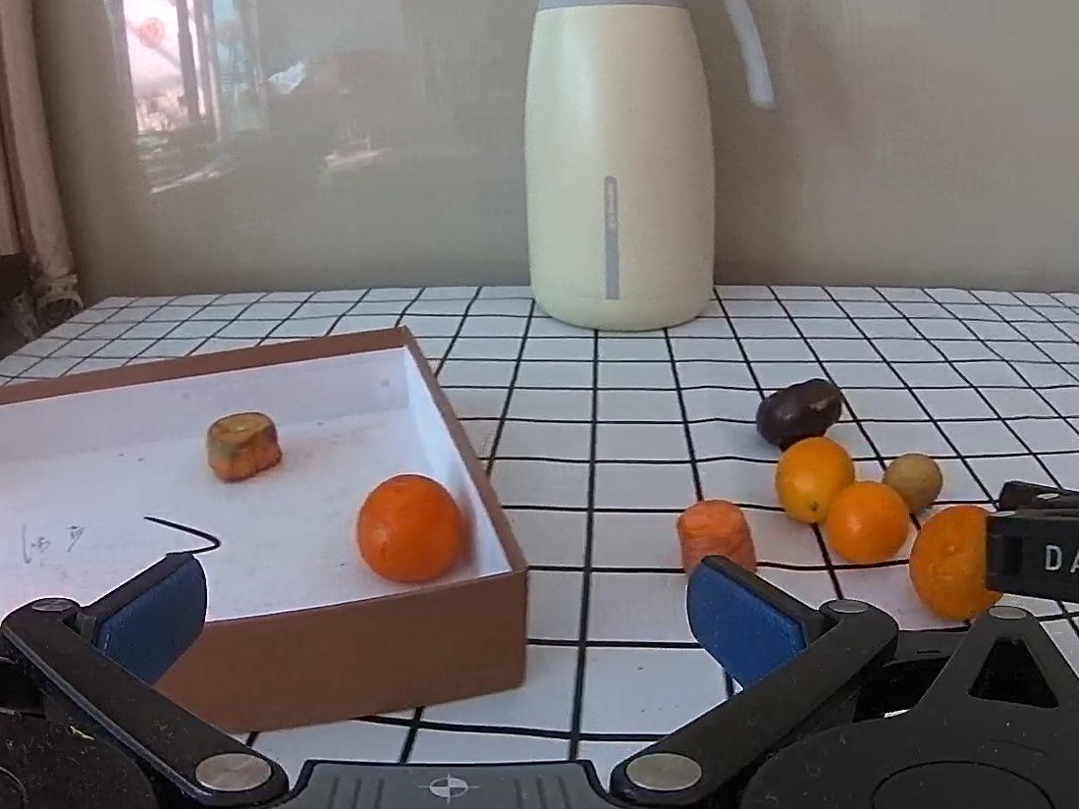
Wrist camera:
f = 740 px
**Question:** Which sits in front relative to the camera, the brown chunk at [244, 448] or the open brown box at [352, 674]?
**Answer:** open brown box

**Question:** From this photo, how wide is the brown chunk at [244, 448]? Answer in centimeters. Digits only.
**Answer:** 3.3

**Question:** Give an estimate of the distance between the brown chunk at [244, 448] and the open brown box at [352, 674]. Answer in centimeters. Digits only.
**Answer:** 15.2

